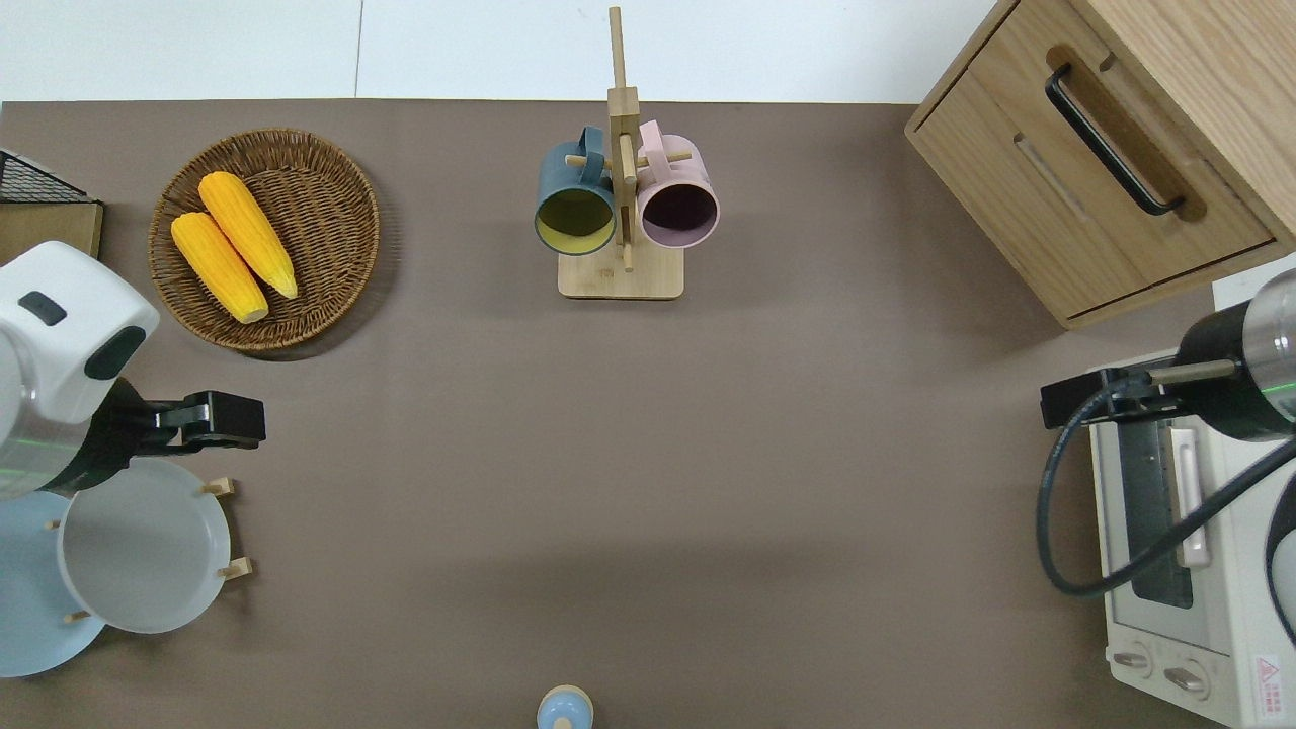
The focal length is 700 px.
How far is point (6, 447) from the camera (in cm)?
30.9
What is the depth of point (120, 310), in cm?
34.4
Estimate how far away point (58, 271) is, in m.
0.343
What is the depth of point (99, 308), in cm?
34.1
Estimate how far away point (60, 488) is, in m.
0.380
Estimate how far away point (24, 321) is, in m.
0.329
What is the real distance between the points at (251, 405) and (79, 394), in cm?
13.0
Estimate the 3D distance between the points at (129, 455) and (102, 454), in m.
0.021
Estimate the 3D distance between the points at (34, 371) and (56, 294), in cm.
4.2
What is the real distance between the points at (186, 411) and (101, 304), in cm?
10.3
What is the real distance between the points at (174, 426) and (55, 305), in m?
0.113
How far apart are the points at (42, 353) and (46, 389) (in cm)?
1.7
